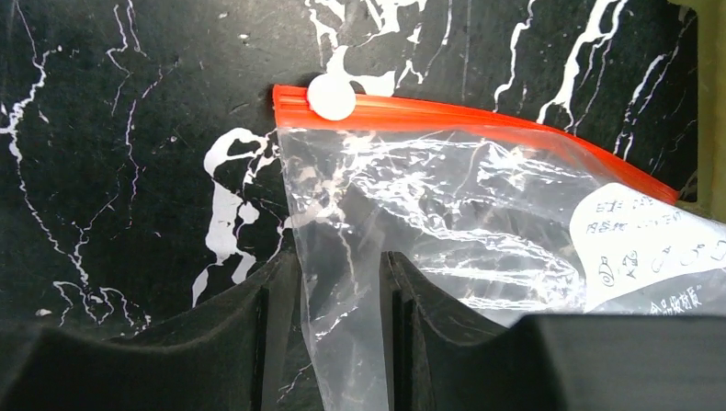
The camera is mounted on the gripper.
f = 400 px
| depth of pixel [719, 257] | 0.180 m. |
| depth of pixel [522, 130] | 0.171 m. |
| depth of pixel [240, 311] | 0.086 m. |
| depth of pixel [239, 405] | 0.074 m. |
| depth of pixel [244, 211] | 0.142 m. |
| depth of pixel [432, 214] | 0.159 m. |
